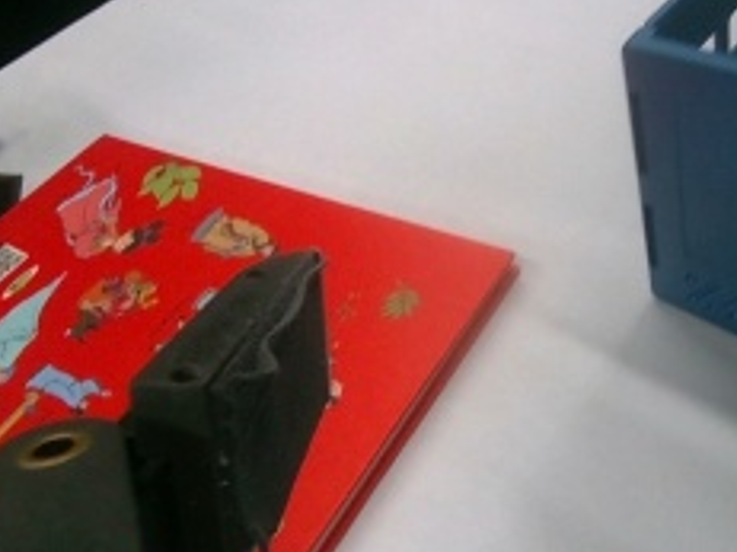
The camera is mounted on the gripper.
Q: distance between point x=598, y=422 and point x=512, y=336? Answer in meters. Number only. 0.040
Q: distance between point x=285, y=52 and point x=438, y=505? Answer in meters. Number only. 0.275
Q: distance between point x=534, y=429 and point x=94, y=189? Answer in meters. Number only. 0.238
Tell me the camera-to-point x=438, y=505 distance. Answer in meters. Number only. 0.186
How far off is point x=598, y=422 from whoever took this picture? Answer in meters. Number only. 0.183
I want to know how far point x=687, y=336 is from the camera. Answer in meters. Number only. 0.187
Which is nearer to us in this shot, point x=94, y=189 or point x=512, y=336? point x=512, y=336
